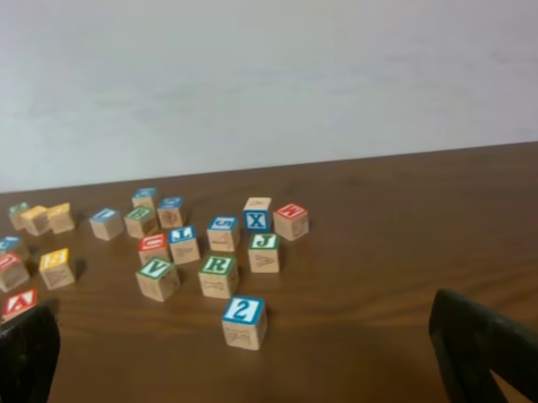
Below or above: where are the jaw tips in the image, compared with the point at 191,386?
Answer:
above
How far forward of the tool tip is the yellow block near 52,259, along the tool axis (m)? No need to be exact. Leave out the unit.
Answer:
0.28
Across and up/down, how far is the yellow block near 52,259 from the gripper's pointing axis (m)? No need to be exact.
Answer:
left 0.21 and down 0.17
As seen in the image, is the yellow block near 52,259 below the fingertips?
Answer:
no
